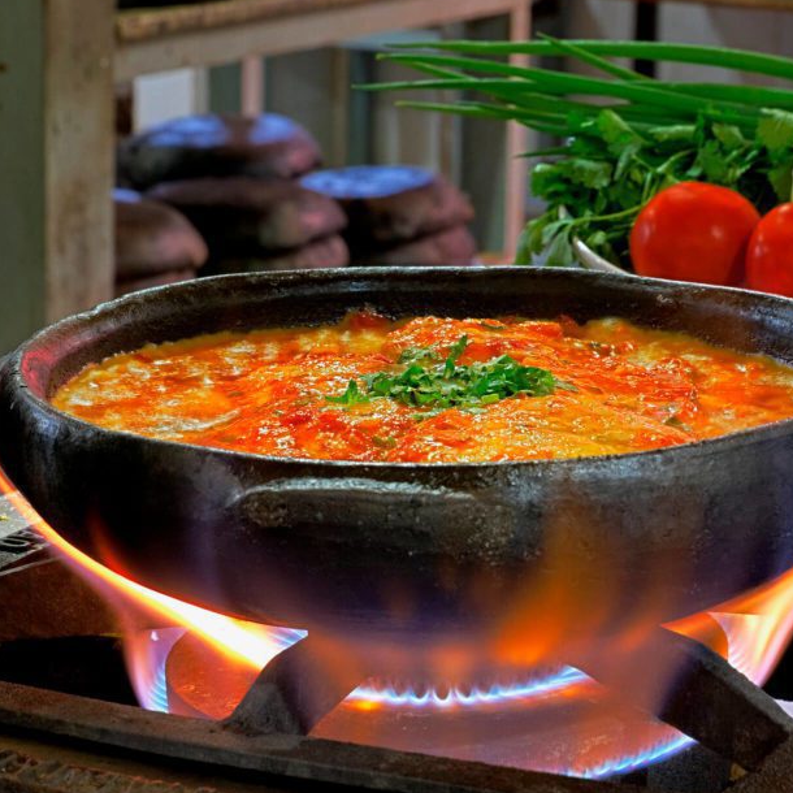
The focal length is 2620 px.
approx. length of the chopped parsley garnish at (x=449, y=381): 0.081 m
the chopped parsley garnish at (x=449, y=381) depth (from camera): 0.877 m
